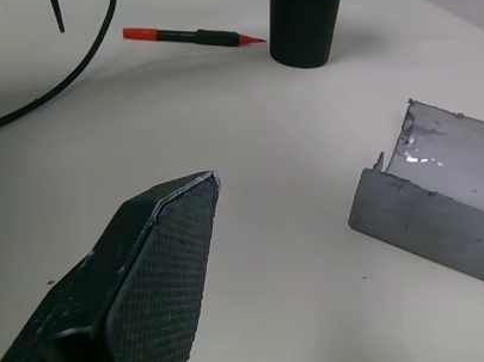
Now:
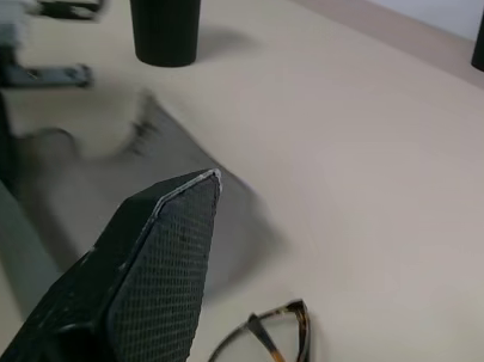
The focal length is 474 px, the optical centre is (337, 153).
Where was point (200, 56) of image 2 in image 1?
[333, 57]
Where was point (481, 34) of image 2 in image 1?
out of view
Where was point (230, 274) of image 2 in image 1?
[340, 317]
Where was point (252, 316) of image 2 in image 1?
out of view
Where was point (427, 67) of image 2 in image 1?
out of view
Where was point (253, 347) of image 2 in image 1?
out of view
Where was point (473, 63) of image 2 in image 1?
out of view
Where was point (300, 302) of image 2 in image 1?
out of view
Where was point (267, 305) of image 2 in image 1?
out of view
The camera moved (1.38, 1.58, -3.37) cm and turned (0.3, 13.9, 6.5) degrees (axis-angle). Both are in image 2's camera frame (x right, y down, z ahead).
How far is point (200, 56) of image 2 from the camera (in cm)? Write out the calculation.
In image 1: (333, 57)
Lens distortion: small
With the camera's turn undone = (333, 57) rotated by (-0.3, -13.9, -6.5) degrees = (204, 64)
Disparity in y = 64 - 56 = 8 px, too small to triangulate
Depth by eye: about 51.5 cm
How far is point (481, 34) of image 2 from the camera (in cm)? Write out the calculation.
In image 1: out of view, so can't triangulate
Depth by eye: about 64.3 cm
